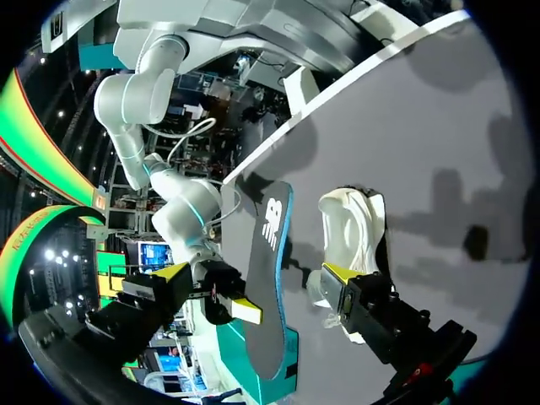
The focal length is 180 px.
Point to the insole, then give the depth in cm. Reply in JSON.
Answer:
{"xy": [267, 253], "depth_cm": 18.6}

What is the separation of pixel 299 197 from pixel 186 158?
219.7 centimetres

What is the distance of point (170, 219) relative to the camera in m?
0.36

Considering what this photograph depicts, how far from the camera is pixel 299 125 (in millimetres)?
482

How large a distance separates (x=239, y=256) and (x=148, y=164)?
21.14 inches

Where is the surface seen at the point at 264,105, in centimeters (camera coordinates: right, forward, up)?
(2.1, 199.8, 119.1)

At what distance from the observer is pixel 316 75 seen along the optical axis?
73.2 cm

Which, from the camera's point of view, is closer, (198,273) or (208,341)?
(198,273)

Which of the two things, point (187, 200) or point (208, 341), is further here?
point (208, 341)

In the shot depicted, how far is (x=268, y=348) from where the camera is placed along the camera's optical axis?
0.496 ft

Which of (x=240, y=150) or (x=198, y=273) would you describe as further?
(x=240, y=150)

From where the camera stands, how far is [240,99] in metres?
1.93

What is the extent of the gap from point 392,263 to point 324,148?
11.78 inches

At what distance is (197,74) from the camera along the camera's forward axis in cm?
149.6

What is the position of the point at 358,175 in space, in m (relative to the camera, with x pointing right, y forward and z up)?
(0.191, 0.319, 0.052)

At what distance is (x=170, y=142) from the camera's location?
2286 mm

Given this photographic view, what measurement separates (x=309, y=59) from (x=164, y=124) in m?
2.25

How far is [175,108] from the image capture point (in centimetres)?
376.8
